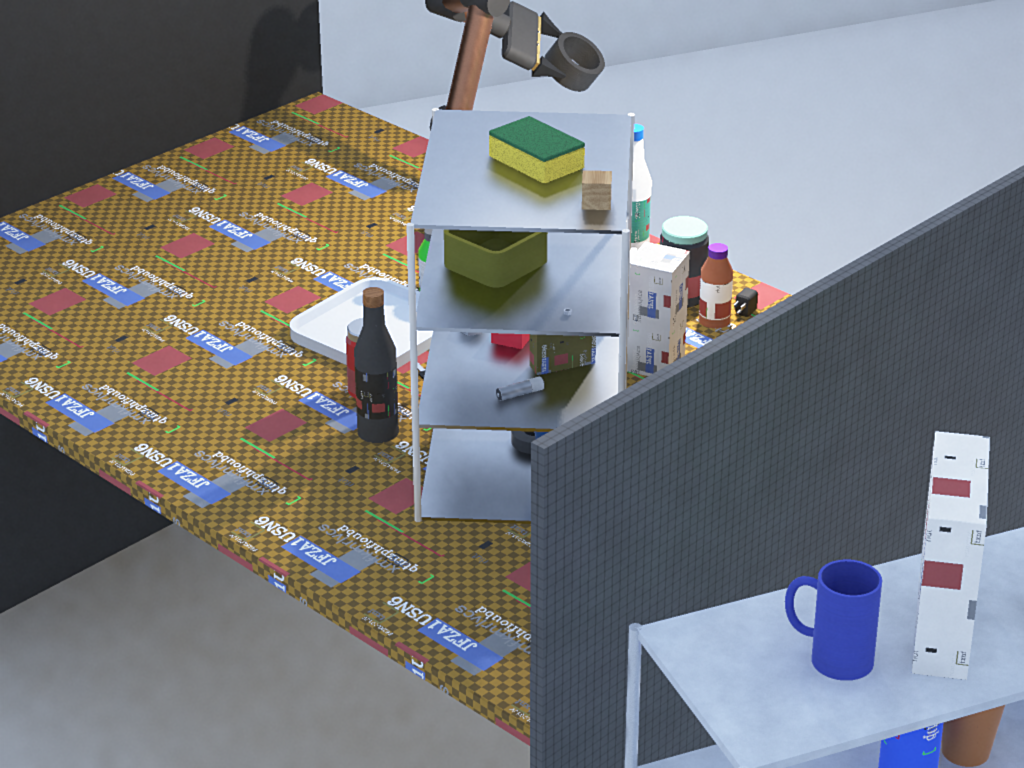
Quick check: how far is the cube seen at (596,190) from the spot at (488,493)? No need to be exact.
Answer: 0.5 m.
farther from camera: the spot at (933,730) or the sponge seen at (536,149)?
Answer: The sponge seen at (536,149).
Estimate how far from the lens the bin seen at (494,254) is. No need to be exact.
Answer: 3.1 m.
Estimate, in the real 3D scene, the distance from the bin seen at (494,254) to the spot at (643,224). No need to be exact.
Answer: 0.7 m.
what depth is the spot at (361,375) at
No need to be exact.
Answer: 3.3 m.
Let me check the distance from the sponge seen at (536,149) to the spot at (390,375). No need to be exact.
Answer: 0.4 m.
